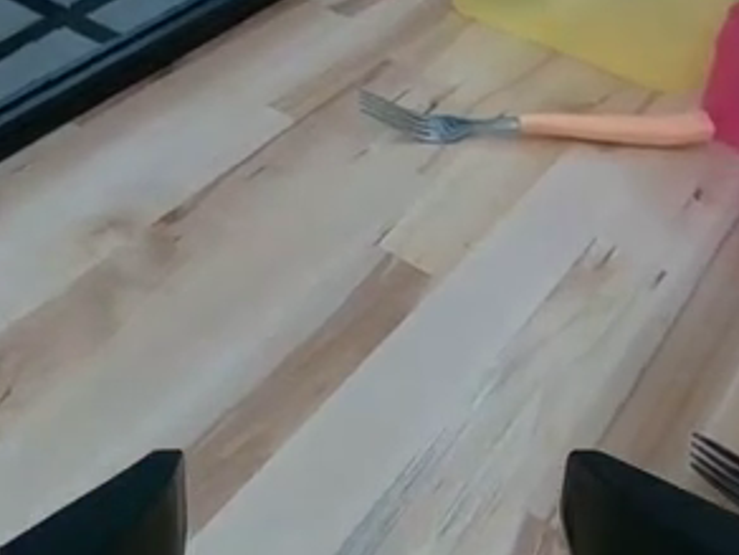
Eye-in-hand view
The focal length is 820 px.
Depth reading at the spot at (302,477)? That's 31.3 cm.
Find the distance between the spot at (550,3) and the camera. Depth: 54.2 cm.
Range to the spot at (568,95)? Roughly 52.2 cm.
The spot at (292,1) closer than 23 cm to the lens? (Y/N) N.
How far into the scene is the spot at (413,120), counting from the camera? Close to 48.7 cm.
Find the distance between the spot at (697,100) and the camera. Maybe 52.6 cm.
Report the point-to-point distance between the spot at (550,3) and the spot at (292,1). Estimated: 16.9 cm.
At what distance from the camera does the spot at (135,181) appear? That's 42.5 cm.
